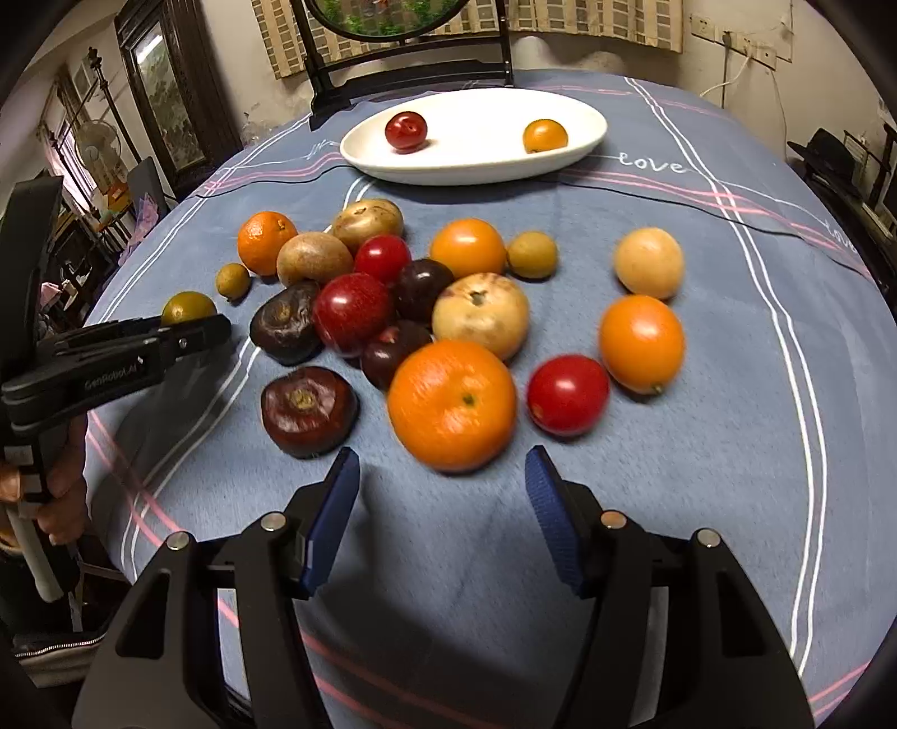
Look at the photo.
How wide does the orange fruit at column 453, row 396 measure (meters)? Maybe 0.042 metres.
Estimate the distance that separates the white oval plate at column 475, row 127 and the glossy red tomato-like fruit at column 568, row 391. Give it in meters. Roughly 0.331 metres in a straight line.
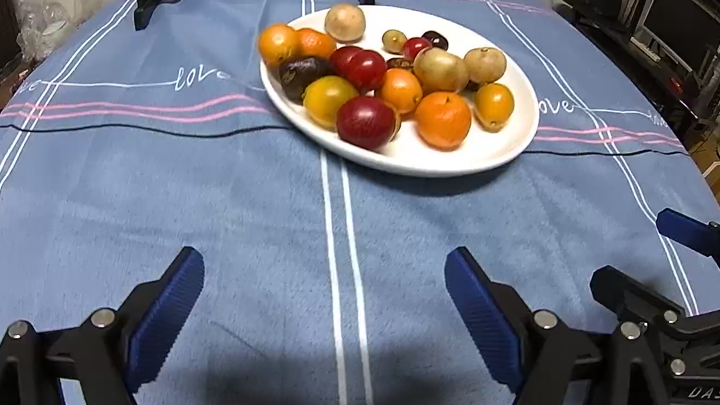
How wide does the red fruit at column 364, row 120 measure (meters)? Maybe 0.039 metres.
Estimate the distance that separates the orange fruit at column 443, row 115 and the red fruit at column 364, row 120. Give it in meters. Roughly 0.067 metres in a straight line.
